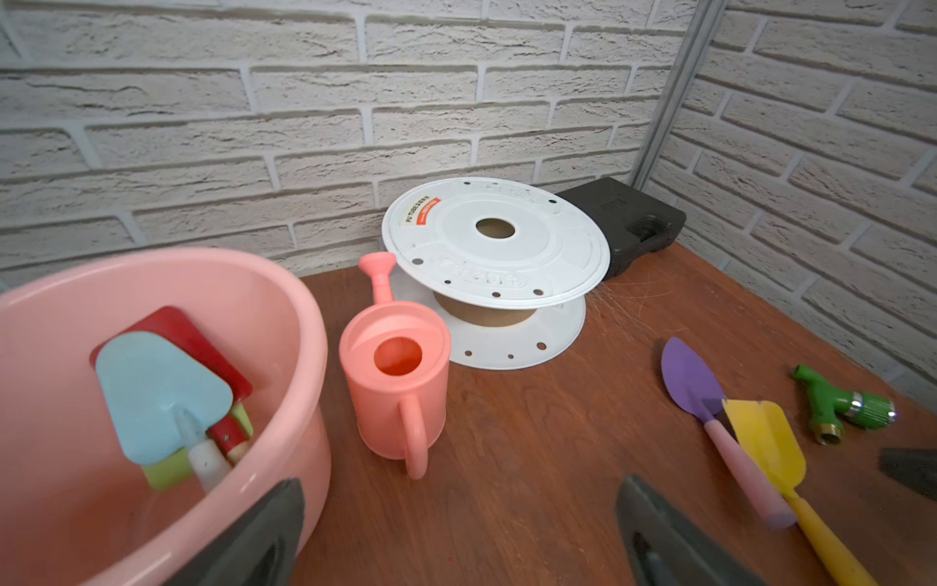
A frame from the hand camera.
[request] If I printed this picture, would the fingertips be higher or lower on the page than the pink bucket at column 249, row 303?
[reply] The fingertips are lower in the picture.
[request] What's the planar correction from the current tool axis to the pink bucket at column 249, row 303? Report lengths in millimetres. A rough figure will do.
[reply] It's 165 millimeters to the left and 28 millimeters down in the gripper's frame.
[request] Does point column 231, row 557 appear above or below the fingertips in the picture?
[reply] Point column 231, row 557 appears below the fingertips in the picture.
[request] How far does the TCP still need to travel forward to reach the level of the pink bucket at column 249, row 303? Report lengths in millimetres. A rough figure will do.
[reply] 165 millimeters ahead.
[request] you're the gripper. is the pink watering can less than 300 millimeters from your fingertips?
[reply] Yes.
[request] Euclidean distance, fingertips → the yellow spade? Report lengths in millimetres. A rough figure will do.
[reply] roughly 437 millimeters
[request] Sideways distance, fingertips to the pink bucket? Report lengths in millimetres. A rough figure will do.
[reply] It's 165 millimeters to the left.
